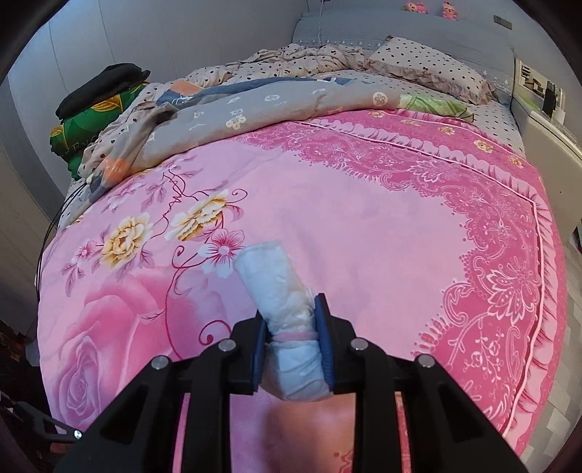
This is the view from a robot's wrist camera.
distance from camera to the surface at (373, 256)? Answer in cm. 20.2 cm
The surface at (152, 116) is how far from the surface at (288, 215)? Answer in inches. 20.1 in
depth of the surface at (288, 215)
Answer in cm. 25.8 cm
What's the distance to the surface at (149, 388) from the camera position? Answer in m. 0.049 m
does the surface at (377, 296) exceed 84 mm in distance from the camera yes
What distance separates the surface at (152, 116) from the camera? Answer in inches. 17.0 in
